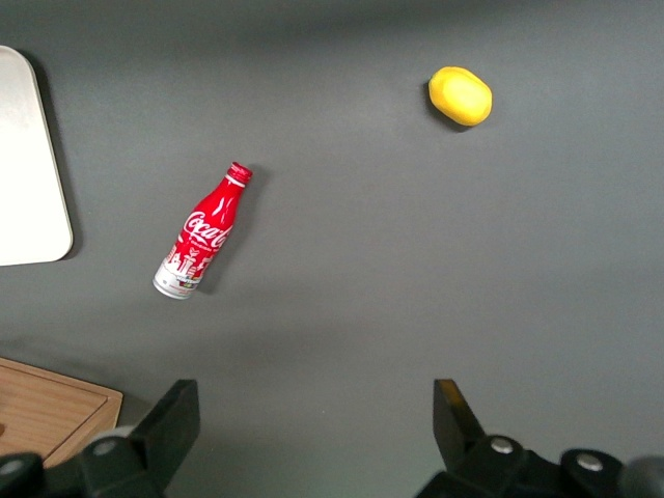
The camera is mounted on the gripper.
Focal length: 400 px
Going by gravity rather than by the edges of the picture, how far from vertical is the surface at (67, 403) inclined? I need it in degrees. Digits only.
2
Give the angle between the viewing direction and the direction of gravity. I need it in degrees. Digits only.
12
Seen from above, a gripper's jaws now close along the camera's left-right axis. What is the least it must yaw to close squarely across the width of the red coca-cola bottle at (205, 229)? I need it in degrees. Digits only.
37
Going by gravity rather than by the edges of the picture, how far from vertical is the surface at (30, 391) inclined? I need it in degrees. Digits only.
19
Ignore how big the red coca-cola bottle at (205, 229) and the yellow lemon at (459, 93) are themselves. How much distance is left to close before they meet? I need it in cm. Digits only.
24
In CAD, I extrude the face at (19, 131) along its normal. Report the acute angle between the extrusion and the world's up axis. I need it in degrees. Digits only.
1
